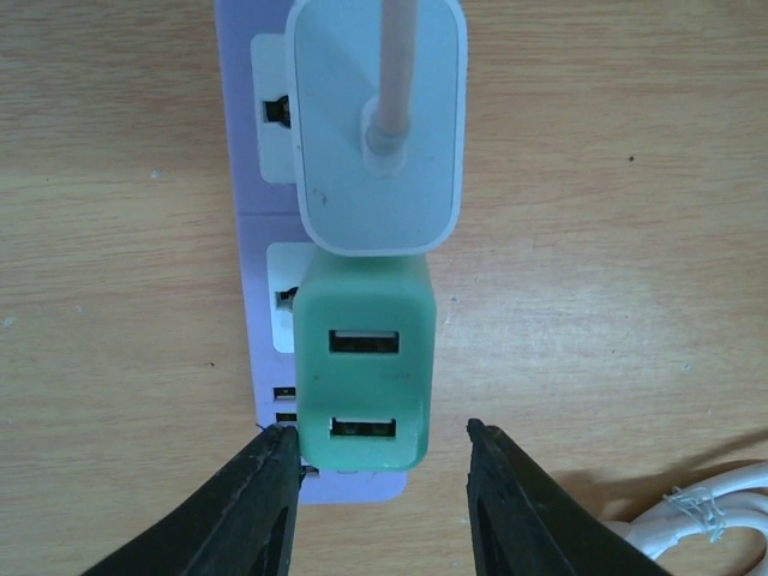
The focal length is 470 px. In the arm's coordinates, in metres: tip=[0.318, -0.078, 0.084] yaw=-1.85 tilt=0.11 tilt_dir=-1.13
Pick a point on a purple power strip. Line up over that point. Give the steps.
Purple power strip: pixel (257, 239)
Spot straight below the gripper: (383, 450)
Error right in the picture ≈ -0.030 m
Error up in the picture ≈ 0.032 m
Picture right, in the arm's axes = (cos(yaw), sin(yaw)) = (cos(-1.85), sin(-1.85)) = (-0.276, -0.961)
Picture up, in the arm's axes = (-sin(yaw), cos(yaw)) = (0.961, -0.276)
Move = error right × picture right + error up × picture up = -0.030 × (-0.276, -0.961) + 0.032 × (0.961, -0.276) = (0.039, 0.020) m
Target = tip + move = (0.318, -0.078) + (0.039, 0.020) = (0.357, -0.058) m
Length of the move = √(0.039² + 0.020²) = 0.044 m
Lined up before the move (within 0.02 m)? 0.044 ≥ 0.02, so no
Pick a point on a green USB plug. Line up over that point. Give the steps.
Green USB plug: pixel (364, 371)
Spot straight below the gripper: (383, 450)
Error right in the picture ≈ -0.003 m
Error up in the picture ≈ 0.019 m
Picture right, in the arm's axes = (cos(yaw), sin(yaw)) = (cos(-1.85), sin(-1.85)) = (-0.276, -0.961)
Picture up, in the arm's axes = (-sin(yaw), cos(yaw)) = (0.961, -0.276)
Move = error right × picture right + error up × picture up = -0.003 × (-0.276, -0.961) + 0.019 × (0.961, -0.276) = (0.019, -0.002) m
Target = tip + move = (0.318, -0.078) + (0.019, -0.002) = (0.337, -0.080) m
Length of the move = √(0.019² + (-0.002)²) = 0.019 m
Lined up before the move (within 0.02 m)? 0.019 < 0.02, so yes
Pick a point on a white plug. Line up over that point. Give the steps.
White plug: pixel (378, 132)
Spot straight below the gripper: (383, 450)
Error right in the picture ≈ -0.001 m
Error up in the picture ≈ 0.062 m
Picture right, in the arm's axes = (cos(yaw), sin(yaw)) = (cos(-1.85), sin(-1.85)) = (-0.276, -0.961)
Picture up, in the arm's axes = (-sin(yaw), cos(yaw)) = (0.961, -0.276)
Move = error right × picture right + error up × picture up = -0.001 × (-0.276, -0.961) + 0.062 × (0.961, -0.276) = (0.060, -0.016) m
Target = tip + move = (0.318, -0.078) + (0.060, -0.016) = (0.378, -0.094) m
Length of the move = √(0.060² + (-0.016)²) = 0.062 m
Lined up before the move (within 0.02 m)? 0.062 ≥ 0.02, so no
